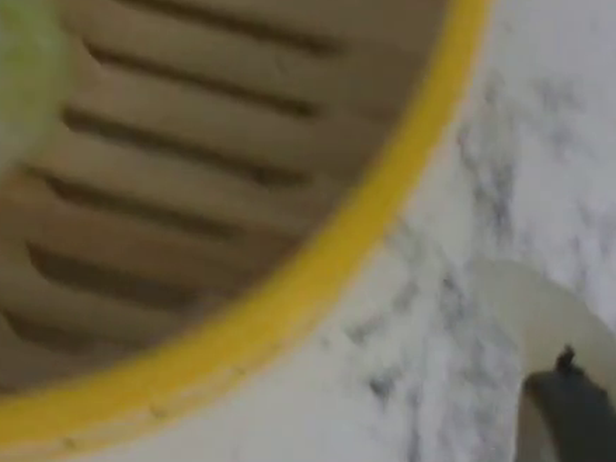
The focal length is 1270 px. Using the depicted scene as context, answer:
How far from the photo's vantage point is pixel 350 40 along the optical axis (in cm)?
26.0

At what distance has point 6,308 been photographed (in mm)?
244

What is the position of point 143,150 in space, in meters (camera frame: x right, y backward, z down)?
(-0.033, -0.253, -0.016)

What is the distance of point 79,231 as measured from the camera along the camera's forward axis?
24.8cm

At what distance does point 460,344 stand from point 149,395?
0.306 feet

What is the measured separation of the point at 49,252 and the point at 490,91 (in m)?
0.11

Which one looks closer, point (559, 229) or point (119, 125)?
point (119, 125)

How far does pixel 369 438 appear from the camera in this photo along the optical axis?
10.95 inches

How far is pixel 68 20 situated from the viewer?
0.833 feet

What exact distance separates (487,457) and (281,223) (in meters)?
0.07

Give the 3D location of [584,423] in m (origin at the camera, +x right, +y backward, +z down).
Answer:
(0.021, -0.103, 0.015)

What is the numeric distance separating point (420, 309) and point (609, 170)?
0.05 metres

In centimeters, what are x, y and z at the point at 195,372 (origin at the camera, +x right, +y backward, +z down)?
(-1.9, -21.3, 2.4)

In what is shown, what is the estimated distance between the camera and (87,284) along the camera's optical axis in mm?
247

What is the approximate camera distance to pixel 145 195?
0.25m

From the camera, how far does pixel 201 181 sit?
0.25m

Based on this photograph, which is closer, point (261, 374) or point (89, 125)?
point (89, 125)

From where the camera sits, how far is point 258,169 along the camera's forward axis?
257mm

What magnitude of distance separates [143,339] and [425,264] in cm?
7.2
